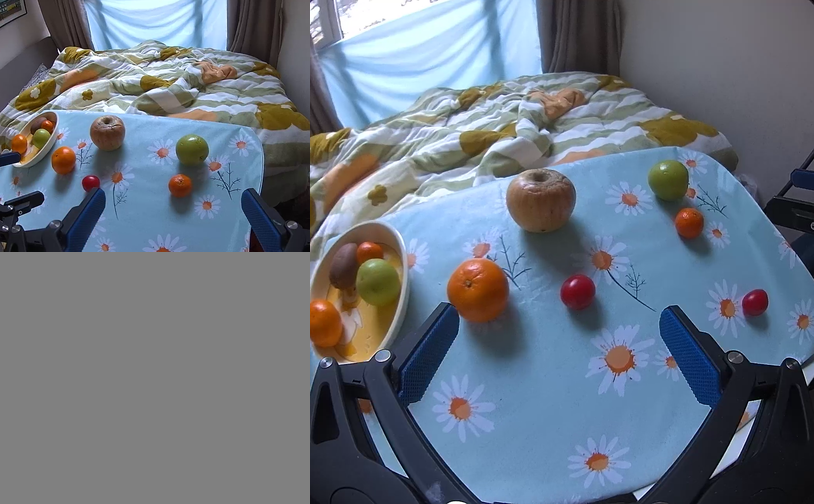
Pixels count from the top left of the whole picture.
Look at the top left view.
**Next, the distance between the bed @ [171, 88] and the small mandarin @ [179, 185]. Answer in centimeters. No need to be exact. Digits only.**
48

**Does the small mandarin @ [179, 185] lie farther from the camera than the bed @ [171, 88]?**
no

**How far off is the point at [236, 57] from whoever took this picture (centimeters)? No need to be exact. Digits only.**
99

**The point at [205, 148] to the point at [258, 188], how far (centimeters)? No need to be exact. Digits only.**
11

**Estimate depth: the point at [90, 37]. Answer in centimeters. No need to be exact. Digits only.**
135

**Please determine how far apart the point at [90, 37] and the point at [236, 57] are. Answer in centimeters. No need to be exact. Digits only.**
133

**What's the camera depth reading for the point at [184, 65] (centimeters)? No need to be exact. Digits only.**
91

